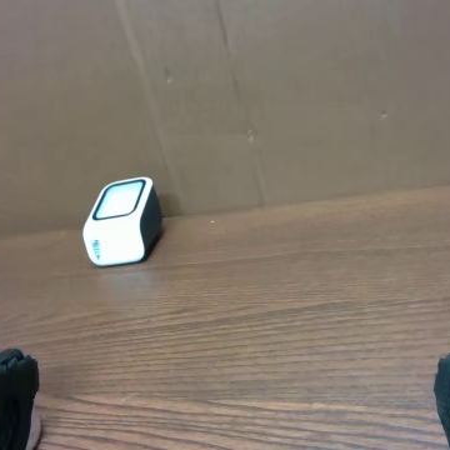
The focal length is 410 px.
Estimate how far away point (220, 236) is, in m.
0.594
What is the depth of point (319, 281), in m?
0.440
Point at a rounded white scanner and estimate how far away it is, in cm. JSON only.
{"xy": [124, 223], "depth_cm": 56.5}
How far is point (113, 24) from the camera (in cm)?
58.7
